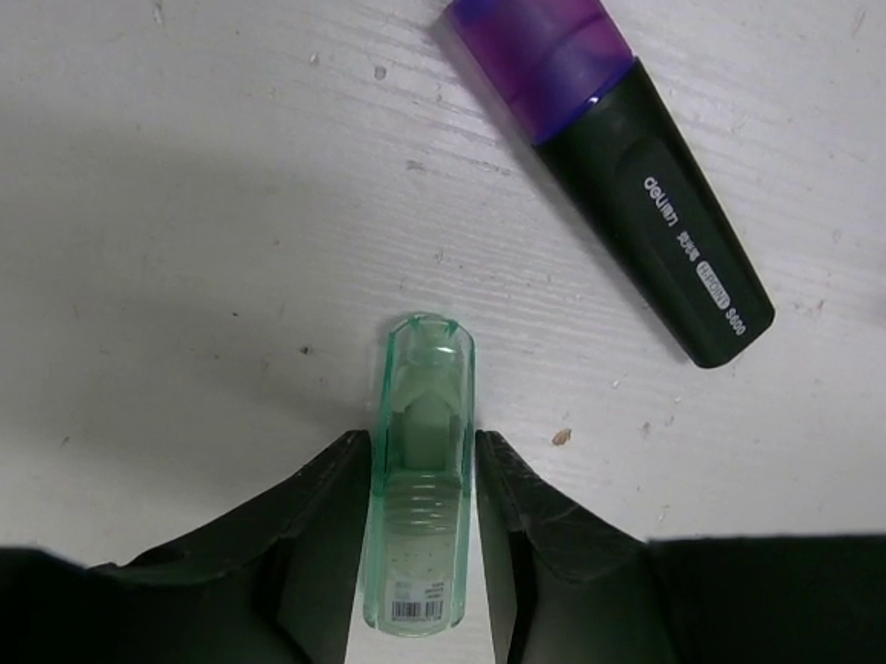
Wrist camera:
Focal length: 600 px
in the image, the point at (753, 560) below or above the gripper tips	below
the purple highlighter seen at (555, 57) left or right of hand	right
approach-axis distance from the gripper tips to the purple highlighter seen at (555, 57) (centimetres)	3.9
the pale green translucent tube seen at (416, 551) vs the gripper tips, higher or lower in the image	lower
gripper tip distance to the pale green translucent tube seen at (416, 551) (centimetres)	2.7
